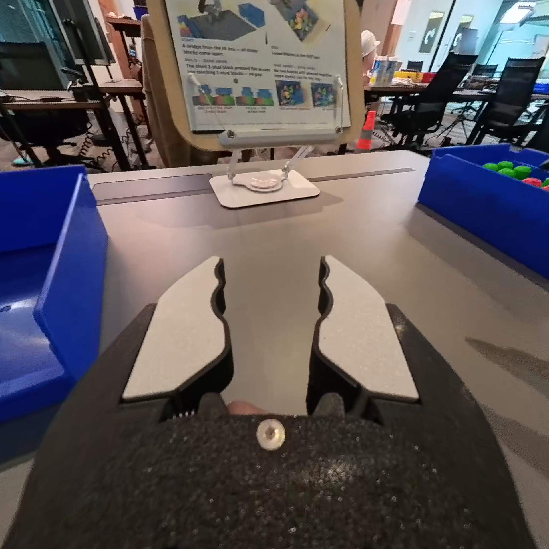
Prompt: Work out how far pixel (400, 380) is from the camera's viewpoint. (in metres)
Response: 0.064 m

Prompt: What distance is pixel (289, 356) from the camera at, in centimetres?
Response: 23.3 cm

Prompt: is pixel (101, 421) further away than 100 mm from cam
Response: no

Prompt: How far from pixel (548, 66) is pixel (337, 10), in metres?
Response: 7.082 m

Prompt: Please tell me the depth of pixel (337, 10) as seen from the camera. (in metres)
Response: 0.379 m

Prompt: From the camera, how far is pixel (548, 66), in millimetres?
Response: 4213 mm

